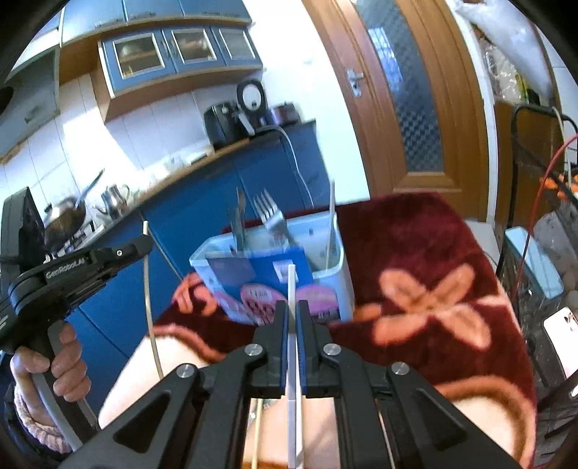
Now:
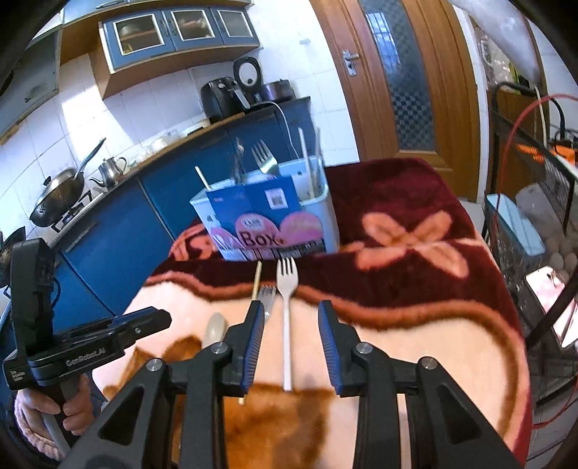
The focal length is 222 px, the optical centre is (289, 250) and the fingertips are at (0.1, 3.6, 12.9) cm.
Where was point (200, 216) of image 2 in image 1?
[201, 276]
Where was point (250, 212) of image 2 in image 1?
[257, 282]
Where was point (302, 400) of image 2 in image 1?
out of view
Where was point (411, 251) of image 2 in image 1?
[432, 320]
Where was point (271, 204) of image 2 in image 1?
[279, 276]
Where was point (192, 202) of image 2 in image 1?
[191, 262]
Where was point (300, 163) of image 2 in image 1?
[310, 222]
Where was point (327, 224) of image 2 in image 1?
[343, 293]
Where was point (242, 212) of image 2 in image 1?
[247, 280]
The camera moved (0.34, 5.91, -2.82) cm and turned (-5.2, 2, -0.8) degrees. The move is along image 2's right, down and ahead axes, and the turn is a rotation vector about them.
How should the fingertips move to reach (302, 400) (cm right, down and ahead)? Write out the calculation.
In image 1: out of view, so can't triangulate
Depth by eye ≈ 15.4 cm
Right of the camera ≈ 1.1 cm
Down from the camera ≈ 12.5 cm
Offset = (right, down, depth) − fingertips = (1.1, 12.5, 15.4) − (0.1, 3.6, 12.9) = (1.0, 8.9, 2.5) cm
If I closed now, would that point be between the fingertips? no
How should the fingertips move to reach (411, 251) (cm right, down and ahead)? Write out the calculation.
In image 1: (432, 320)
Lens distortion: too large to triangulate
Depth by eye ≈ 23.9 cm
Right of the camera ≈ 14.6 cm
Down from the camera ≈ 0.2 cm
Offset = (right, down, depth) − fingertips = (14.6, 0.2, 23.9) − (0.1, 3.6, 12.9) = (14.5, -3.4, 11.0) cm
If I closed now, would that point be between the fingertips? no
